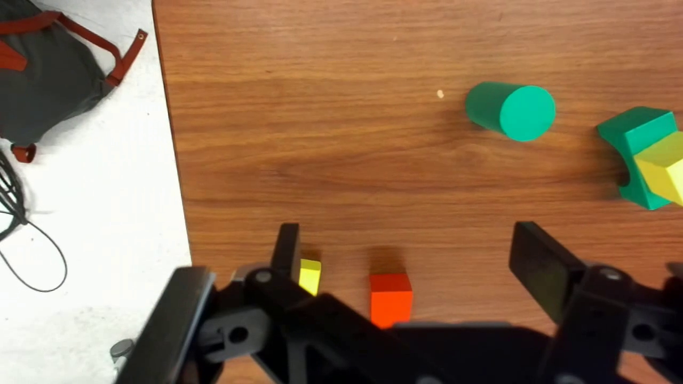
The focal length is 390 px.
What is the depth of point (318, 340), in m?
0.08
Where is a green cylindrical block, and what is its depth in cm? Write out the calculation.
Pixel: (510, 108)
Opposite edges: (507, 136), (512, 84)
Size in the image = sqrt((512 - 507)**2 + (136 - 84)**2) = 52 px
Real size ~ 2.9 cm
Depth = focal length * real size / size in the image = 390 * 2.9 / 52 = 21.8 cm
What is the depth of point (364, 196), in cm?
29.1
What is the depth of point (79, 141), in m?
1.08
